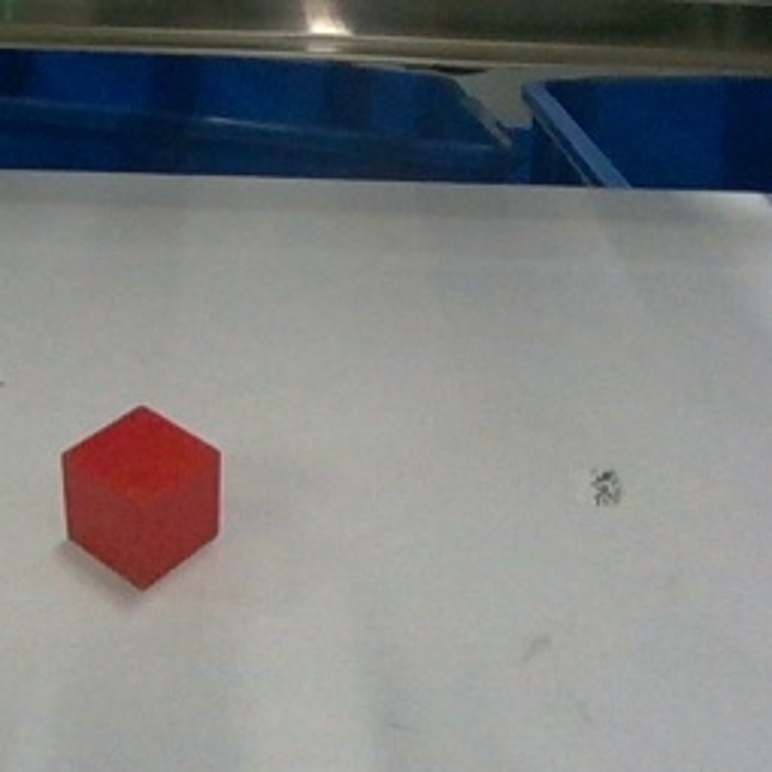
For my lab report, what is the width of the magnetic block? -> 5.3cm
